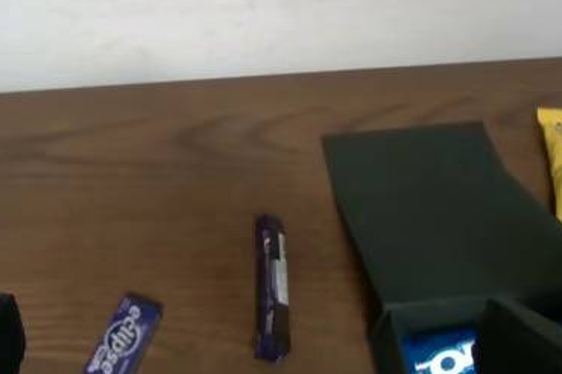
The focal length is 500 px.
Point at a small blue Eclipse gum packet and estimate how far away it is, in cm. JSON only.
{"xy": [120, 350], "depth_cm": 43.0}
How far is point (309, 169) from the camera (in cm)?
57.0
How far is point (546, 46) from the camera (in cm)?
69.3
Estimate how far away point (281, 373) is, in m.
0.437
